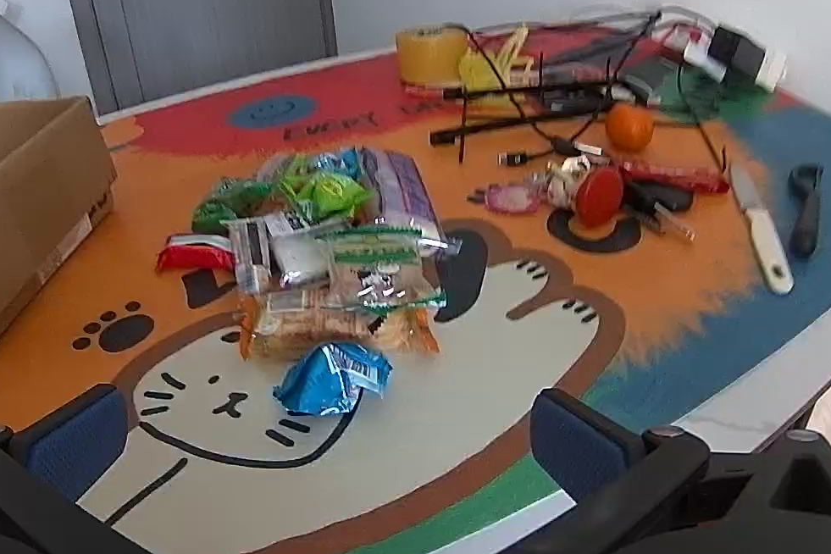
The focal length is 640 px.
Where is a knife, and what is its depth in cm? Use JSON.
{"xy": [761, 228], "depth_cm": 37.5}
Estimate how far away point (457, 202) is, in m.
0.459
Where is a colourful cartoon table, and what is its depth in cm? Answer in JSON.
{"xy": [477, 418], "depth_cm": 29.1}
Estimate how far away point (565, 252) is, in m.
0.393
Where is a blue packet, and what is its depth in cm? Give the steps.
Pixel: (335, 378)
Endpoints: (285, 410), (378, 352)
Size in pixels = √((378 − 285)² + (410 − 352)²) = 110 px
Physical size ≈ 5.3 cm
Depth = focal length × physical size / size in pixels = 640 × 5.3 / 110 = 30.8 cm
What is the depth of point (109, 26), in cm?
195.7
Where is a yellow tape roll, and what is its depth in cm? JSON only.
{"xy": [430, 54], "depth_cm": 65.2}
